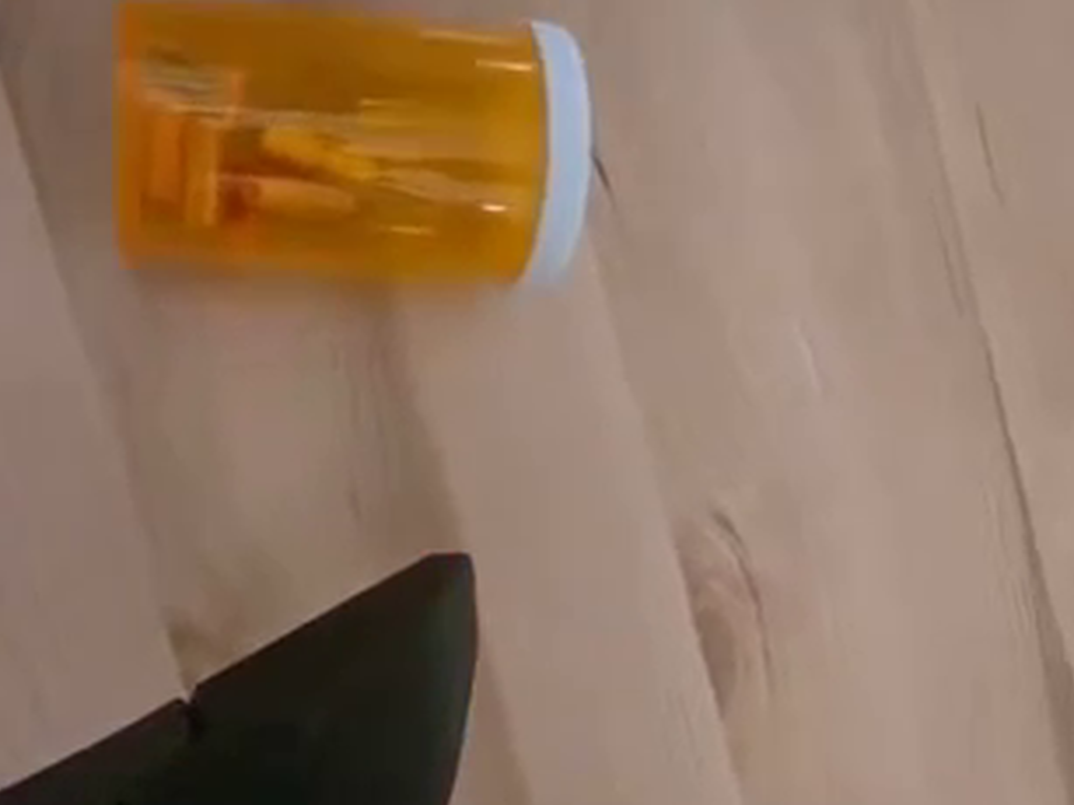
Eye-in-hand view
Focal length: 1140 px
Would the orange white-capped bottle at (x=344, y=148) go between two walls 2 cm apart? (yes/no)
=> No
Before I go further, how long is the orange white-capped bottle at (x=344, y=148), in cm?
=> 7.0 cm
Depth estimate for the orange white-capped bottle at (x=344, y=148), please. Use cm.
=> 17.6 cm
